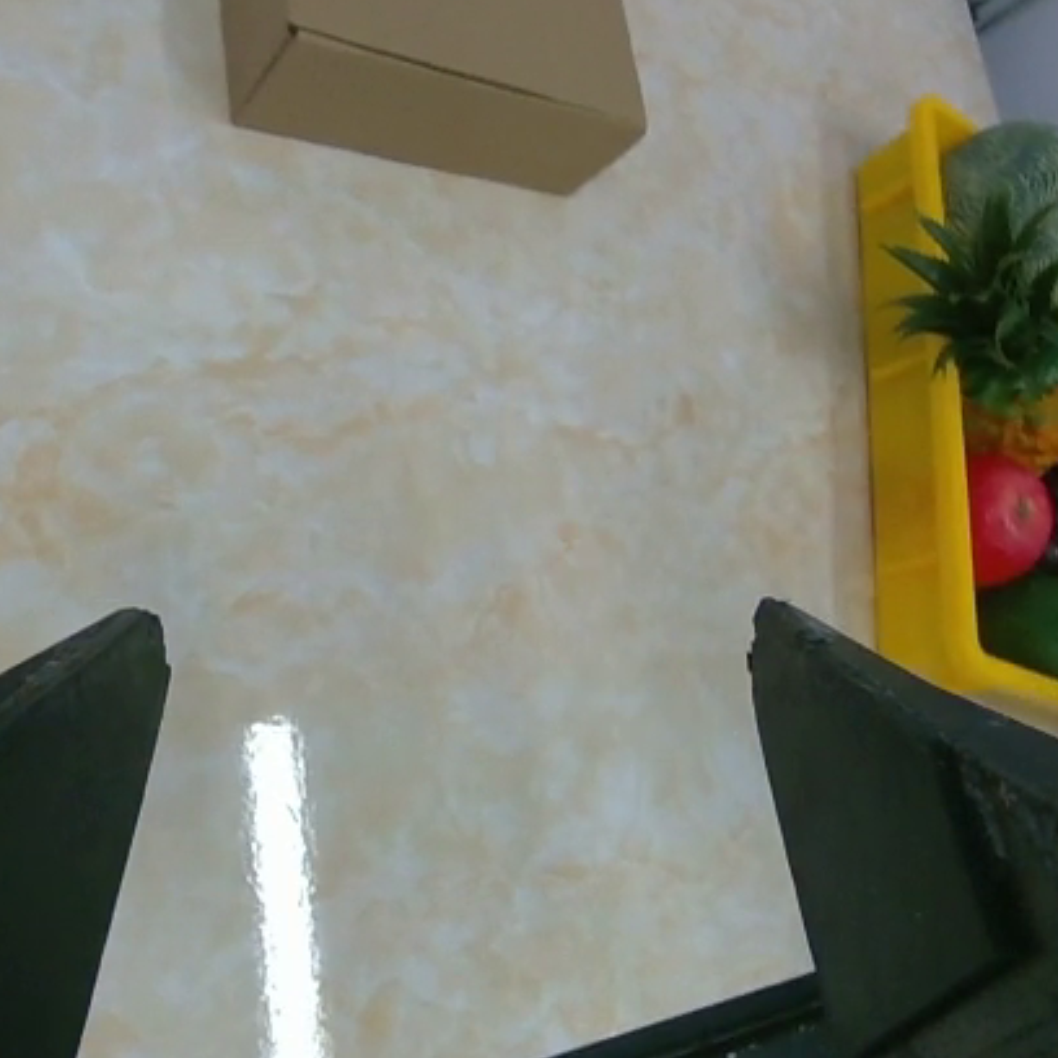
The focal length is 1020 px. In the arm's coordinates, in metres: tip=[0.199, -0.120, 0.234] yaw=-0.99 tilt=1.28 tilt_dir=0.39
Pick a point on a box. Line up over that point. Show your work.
Box: pixel (423, 19)
Where the gripper would land: (88, 758)
Error right in the image ≈ 0.078 m
Error up in the image ≈ 0.288 m
Image right, in the arm's axes = (cos(yaw), sin(yaw)) = (cos(-0.99), sin(-0.99)) = (0.549, -0.836)
Image up, in the arm's axes = (-sin(yaw), cos(yaw)) = (0.836, 0.549)
Move = error right * image right + error up * image up = 0.078 * (0.549, -0.836) + 0.288 * (0.836, 0.549) = (0.284, 0.093) m
Goal = tip + move = (0.199, -0.120) + (0.284, 0.093) = (0.483, -0.027) m
Length of the move = sqrt(0.284^2 + 0.093^2) = 0.299 m
Lined up already (within 0.02 m)? 0.299 >= 0.02, so no
